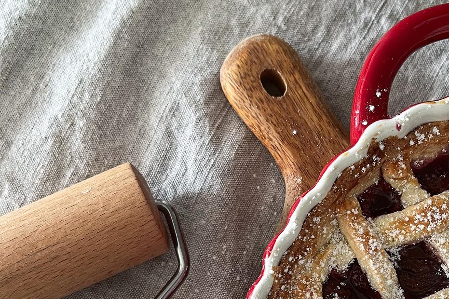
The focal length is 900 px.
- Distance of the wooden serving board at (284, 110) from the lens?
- 362 millimeters
